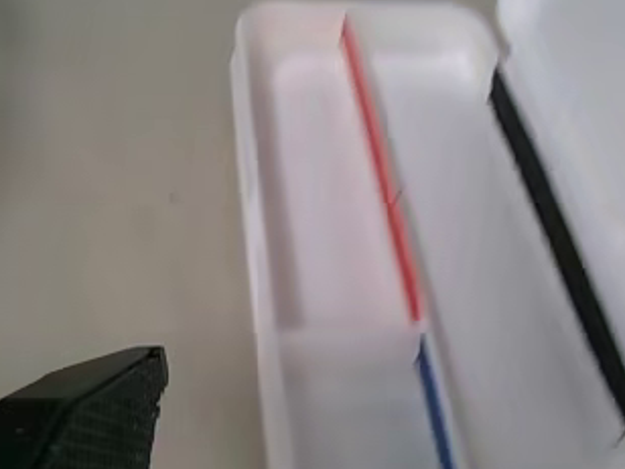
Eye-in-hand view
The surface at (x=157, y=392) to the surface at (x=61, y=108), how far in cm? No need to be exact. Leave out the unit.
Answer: 18
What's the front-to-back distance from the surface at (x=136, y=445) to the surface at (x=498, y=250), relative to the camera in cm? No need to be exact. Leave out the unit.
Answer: 13
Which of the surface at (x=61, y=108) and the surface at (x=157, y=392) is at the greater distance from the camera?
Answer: surface at (x=61, y=108)
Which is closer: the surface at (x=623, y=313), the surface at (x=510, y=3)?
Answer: surface at (x=623, y=313)
